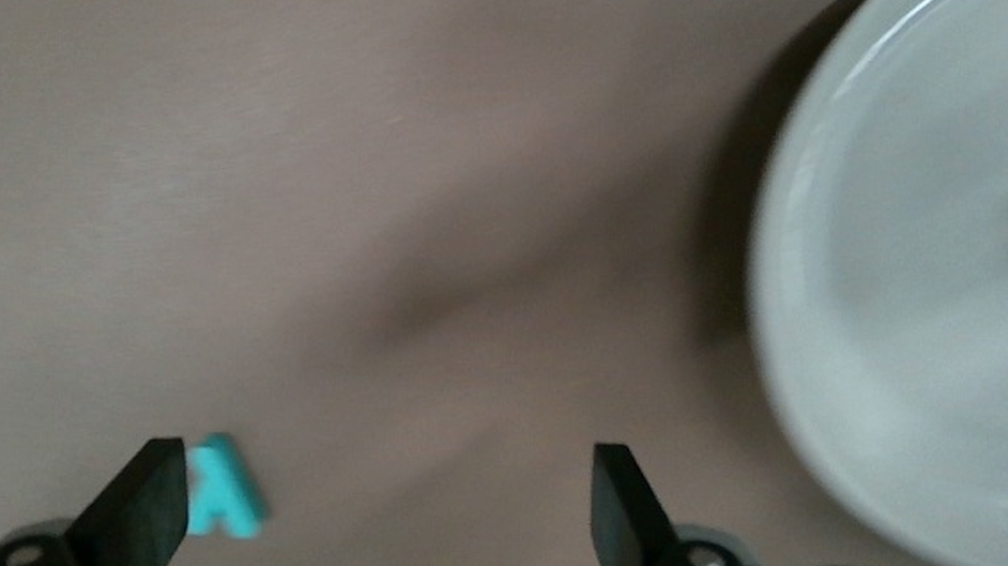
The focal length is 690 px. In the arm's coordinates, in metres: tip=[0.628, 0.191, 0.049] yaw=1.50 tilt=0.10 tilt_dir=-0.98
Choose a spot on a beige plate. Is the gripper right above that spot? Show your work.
Beige plate: pixel (919, 313)
Spot straight below the gripper: (418, 367)
Offset right in the picture ≈ 0.146 m
Offset up in the picture ≈ 0.021 m
Picture right, in the arm's axes = (cos(yaw), sin(yaw)) = (cos(1.50), sin(1.50)) = (0.071, 0.997)
Picture up, in the arm's axes = (-sin(yaw), cos(yaw)) = (-0.997, 0.071)
Move = offset right * picture right + offset up * picture up = 0.146 * (0.071, 0.997) + 0.021 * (-0.997, 0.071) = (-0.011, 0.147) m
Goal = tip + move = (0.628, 0.191) + (-0.011, 0.147) = (0.617, 0.338) m
Length of the move = sqrt((-0.011)^2 + 0.147^2) = 0.147 m
Lined up (within 0.02 m)? 0.147 >= 0.02, so no
